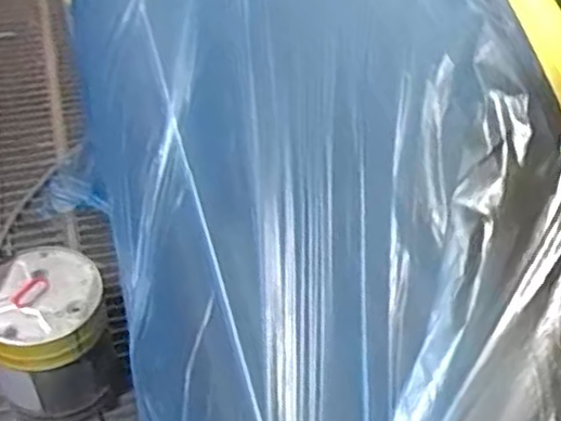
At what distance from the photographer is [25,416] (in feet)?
5.310

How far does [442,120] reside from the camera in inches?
21.75

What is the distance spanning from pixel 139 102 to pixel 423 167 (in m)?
0.811

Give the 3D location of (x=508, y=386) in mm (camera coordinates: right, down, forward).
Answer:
(132, 102, 432)

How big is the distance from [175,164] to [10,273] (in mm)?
762

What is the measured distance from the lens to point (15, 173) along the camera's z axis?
6.994ft

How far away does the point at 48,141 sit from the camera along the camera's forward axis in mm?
2216

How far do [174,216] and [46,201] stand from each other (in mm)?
1241

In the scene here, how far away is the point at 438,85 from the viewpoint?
0.561m

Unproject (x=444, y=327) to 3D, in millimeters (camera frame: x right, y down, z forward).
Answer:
(108, 76, 488)

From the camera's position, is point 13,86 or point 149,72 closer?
point 149,72

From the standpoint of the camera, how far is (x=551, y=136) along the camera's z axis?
1.559 ft

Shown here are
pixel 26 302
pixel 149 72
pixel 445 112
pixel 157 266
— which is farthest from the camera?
pixel 26 302

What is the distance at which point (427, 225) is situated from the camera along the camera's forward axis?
0.536m

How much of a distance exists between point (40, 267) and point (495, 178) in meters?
1.208

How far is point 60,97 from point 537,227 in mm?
2050

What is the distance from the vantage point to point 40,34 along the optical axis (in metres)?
2.421

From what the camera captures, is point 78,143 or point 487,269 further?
point 78,143

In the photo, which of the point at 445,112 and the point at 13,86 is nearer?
the point at 445,112

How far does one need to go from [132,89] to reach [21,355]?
556mm

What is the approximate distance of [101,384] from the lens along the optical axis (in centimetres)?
166.1

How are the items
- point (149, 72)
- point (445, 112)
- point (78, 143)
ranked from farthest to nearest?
point (78, 143) → point (149, 72) → point (445, 112)

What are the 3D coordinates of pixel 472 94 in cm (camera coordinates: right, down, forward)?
(13.6, -8.1, 52.9)
